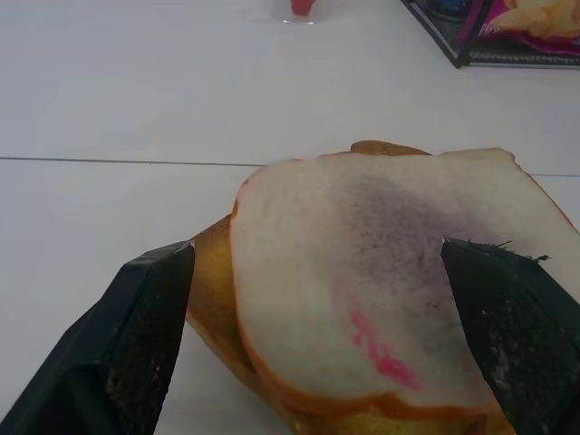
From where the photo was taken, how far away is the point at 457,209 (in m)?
0.14

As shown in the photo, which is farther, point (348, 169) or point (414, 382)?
point (348, 169)

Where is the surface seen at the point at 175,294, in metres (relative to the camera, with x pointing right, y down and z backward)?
(-0.028, 0.019, -0.089)

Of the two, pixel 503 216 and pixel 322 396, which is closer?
pixel 322 396

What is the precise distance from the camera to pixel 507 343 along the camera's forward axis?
0.07m

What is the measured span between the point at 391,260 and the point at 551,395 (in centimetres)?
5.9

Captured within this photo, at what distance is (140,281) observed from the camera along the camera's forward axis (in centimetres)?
7.0

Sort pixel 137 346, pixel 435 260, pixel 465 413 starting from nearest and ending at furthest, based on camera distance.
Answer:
pixel 137 346 < pixel 465 413 < pixel 435 260

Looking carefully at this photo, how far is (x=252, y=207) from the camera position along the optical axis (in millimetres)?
125

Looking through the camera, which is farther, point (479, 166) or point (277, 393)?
point (479, 166)

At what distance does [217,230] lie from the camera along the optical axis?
0.437 ft

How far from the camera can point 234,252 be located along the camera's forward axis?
0.11 meters

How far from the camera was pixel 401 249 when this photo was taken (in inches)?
4.69

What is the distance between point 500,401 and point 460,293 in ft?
0.09

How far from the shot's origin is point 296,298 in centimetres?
10.3

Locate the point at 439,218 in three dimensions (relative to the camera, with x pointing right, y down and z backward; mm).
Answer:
(55, 0, -131)

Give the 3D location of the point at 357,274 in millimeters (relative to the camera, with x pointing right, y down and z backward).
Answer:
(21, 17, -111)

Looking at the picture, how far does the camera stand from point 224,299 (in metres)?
0.12

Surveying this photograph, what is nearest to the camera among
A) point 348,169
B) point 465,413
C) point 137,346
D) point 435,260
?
point 137,346

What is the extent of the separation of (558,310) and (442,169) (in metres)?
0.10

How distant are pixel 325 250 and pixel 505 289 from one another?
0.05 m

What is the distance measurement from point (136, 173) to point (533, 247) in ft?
0.62

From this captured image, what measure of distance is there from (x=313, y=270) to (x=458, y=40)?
321 millimetres
